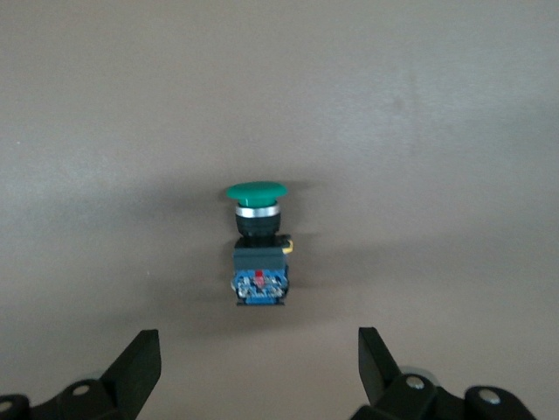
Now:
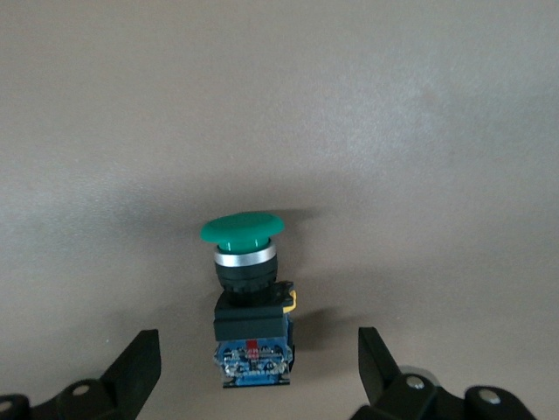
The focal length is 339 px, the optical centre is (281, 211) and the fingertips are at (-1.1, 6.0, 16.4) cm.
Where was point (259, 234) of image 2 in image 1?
[269, 195]
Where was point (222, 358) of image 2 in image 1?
[237, 283]
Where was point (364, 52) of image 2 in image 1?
[354, 67]
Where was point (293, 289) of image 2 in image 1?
[290, 239]
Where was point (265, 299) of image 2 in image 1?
[270, 242]
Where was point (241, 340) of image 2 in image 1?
[251, 270]
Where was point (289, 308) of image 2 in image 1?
[287, 250]
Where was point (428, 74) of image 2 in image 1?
[399, 87]
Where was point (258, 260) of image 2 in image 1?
[267, 213]
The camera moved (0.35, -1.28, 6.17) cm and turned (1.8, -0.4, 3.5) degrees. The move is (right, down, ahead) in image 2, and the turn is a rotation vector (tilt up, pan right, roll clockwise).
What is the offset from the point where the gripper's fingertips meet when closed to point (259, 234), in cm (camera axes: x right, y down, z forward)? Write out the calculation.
In image 1: (269, 195)
Lens distortion: small
With the camera's turn undone = (269, 195) rotated by (-1.8, 0.4, -3.5) degrees = (271, 206)
Disparity in y = 206 - 234 = -28 px
Pixels from centre = 206 - 211 = -5 px
Depth = (focal length * move down - pixels from centre * move ahead) / disparity = (339 * (-1.28) - (-5) * 6.17) / (-28) = (-433.92 - (-30.85)) / (-28) = -403.07 / (-28) = 14.4 cm
Right of the camera = (x - centre x) * depth / focal length = (259 - 281) * 14.4 / 339 = -0.9 cm
Down from the camera = (y - centre y) * depth / focal length = (234 - 211) * 14.4 / 339 = 1.0 cm
From the fingertips = (right, down, depth) - fingertips = (-0.9, 1.0, 14.4) - (-1.1, 6.0, 16.4) = (0.2, -5.0, -2.0) cm
If I closed now, would that point be between the fingertips? no
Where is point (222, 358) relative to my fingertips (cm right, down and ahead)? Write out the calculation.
In image 1: (237, 283)
Lens distortion: small
With the camera's turn undone = (237, 283) rotated by (-1.8, 0.4, -3.5) degrees = (244, 297)
Disparity in y = 297 - 358 = -61 px
Pixels from centre = 297 - 211 = 86 px
Depth = (focal length * move down - pixels from centre * move ahead) / disparity = (339 * (-1.28) - 86 * 6.17) / (-61) = (-433.92 - 530.62) / (-61) = -964.54 / (-61) = 15.8 cm
Right of the camera = (x - centre x) * depth / focal length = (222 - 281) * 15.8 / 339 = -2.7 cm
Down from the camera = (y - centre y) * depth / focal length = (358 - 211) * 15.8 / 339 = 6.9 cm
From the fingertips = (right, down, depth) - fingertips = (-2.7, 6.9, 15.8) - (-1.1, 6.0, 16.4) = (-1.6, 0.9, -0.6) cm
If I closed now, would that point be between the fingertips? yes
